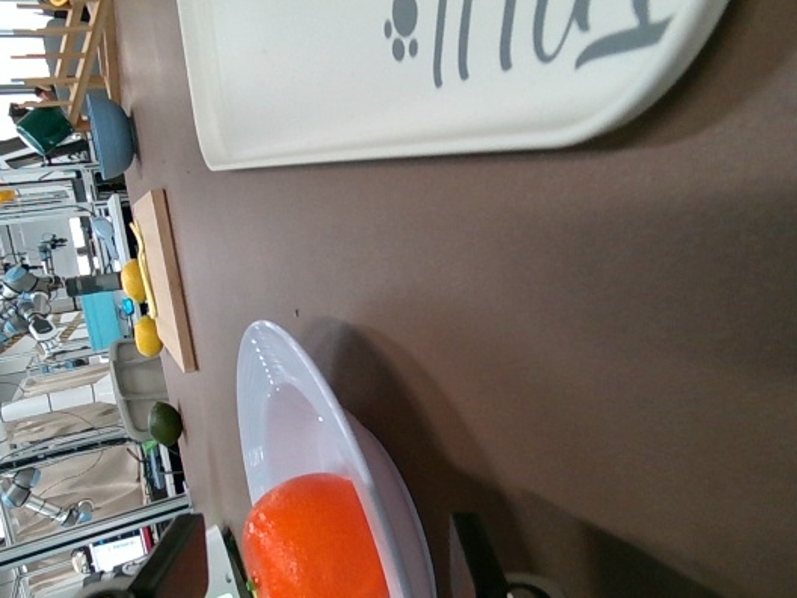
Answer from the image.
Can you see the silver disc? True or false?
false
Locate a plate with one point.
column 331, row 408
Determine the axial distance between the fingertips and the orange. Give it in centimetres. A rough figure will do.
roughly 5 cm
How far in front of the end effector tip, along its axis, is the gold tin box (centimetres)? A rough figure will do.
not in the image
